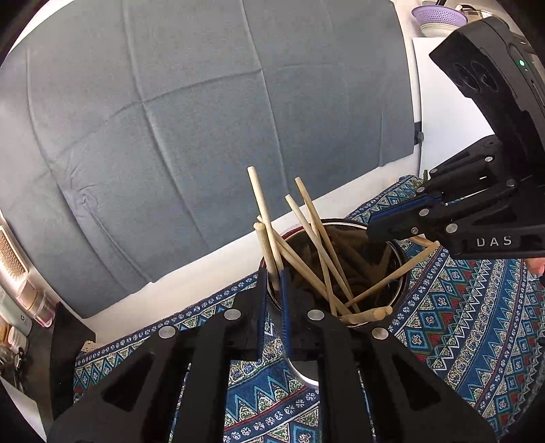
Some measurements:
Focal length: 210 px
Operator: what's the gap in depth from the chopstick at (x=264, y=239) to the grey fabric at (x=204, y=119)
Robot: Taking the chopstick at (x=264, y=239) as the reference, the grey fabric at (x=204, y=119) is farther away by 5.8 in.
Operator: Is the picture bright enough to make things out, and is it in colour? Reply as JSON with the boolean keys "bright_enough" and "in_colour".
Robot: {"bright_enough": true, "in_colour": true}
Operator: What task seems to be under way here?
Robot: Handling sticks in a container
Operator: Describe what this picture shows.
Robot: Black gripper parts are around a dark-lined round container holding several pale sticks, set on a patterned blue cloth with a grey padded panel behind it.
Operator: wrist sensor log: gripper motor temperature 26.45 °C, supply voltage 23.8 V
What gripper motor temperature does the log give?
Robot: 26.45 °C
